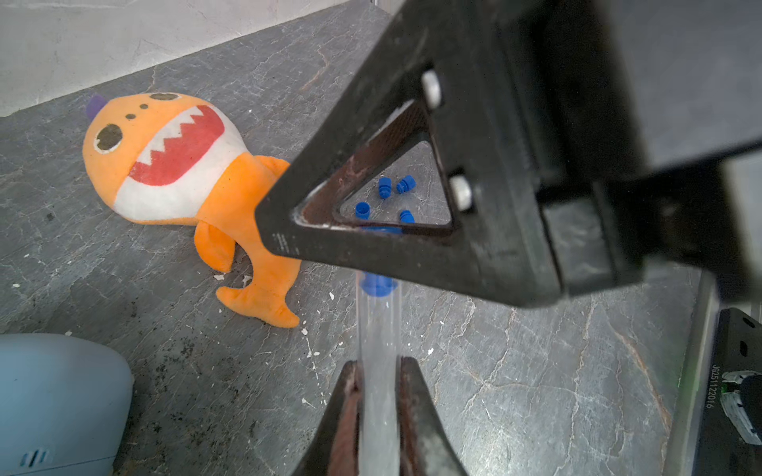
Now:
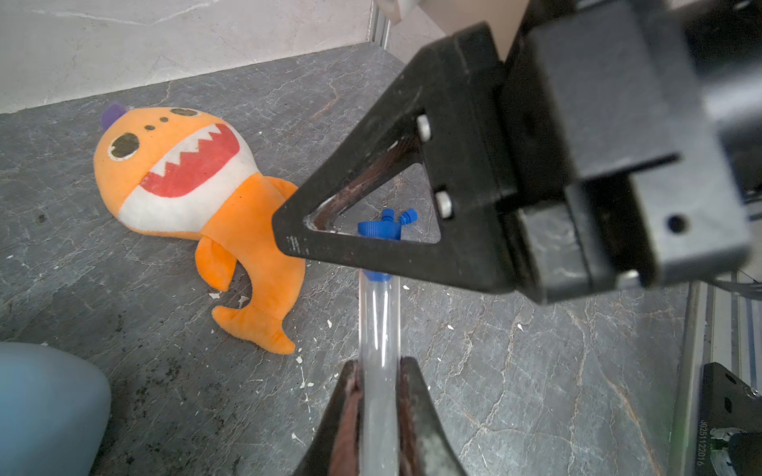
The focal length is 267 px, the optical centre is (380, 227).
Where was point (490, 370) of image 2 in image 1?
[493, 330]
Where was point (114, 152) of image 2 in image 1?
[100, 145]
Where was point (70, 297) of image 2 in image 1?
[86, 289]
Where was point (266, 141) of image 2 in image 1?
[256, 120]
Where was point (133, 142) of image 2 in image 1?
[116, 133]
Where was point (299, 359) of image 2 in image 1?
[304, 331]
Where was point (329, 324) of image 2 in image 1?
[331, 296]
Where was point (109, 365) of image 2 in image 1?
[129, 348]
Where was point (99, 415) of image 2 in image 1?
[122, 392]
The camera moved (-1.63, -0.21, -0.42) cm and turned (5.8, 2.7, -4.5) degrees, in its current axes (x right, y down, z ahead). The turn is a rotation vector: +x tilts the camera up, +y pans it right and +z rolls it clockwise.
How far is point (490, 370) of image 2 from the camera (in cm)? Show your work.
Same point in image 1: (493, 330)
Lens distortion: small, but non-square pixels can throw off triangulation
Depth by eye ≈ 25.3 cm
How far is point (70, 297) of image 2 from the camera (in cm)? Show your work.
Same point in image 1: (86, 289)
Lens distortion: small
Without the rotation = (86, 289) rotated by (-5.8, -2.7, 4.5) degrees = (43, 297)
Parallax in x = 43 - 70 = -27 px
Pixels from centre = 43 - 380 = -337 px
Depth = (focal length · move right - pixels from centre · move ahead) / parallax = (267 · (-1.63) - (-337) · (-0.42)) / (-27) = (-435.21 - 141.54) / (-27) = -576.75 / (-27) = 21.4 cm
